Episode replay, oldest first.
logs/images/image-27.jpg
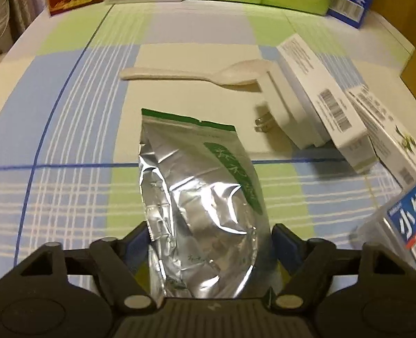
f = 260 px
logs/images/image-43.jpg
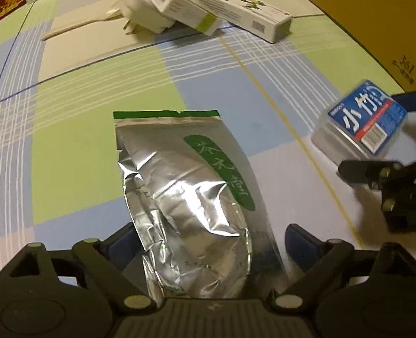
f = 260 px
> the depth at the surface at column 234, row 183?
Roughly 13.5 cm
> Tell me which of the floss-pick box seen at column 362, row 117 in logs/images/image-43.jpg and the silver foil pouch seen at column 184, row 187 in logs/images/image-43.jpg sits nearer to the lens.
The silver foil pouch
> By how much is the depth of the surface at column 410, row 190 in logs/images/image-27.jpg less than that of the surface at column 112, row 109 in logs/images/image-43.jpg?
6.5 cm
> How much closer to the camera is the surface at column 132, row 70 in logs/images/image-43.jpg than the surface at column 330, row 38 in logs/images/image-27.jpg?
10.0 cm
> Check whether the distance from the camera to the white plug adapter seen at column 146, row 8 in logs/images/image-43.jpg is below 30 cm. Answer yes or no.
Yes
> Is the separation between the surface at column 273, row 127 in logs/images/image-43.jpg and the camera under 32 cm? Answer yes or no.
Yes
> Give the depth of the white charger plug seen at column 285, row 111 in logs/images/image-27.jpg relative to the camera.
Roughly 16.9 cm
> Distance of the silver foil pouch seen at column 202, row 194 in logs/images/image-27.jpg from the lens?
Roughly 13.1 cm
